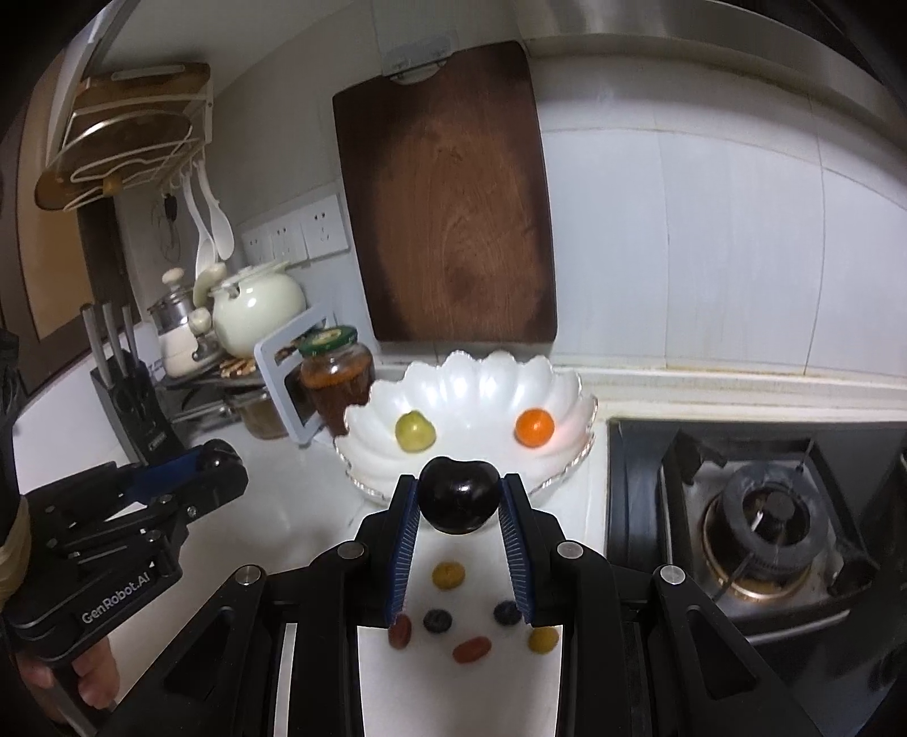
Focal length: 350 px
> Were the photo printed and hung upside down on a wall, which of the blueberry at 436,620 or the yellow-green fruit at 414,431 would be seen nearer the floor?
The yellow-green fruit
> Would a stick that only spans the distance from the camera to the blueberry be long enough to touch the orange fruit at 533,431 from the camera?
No
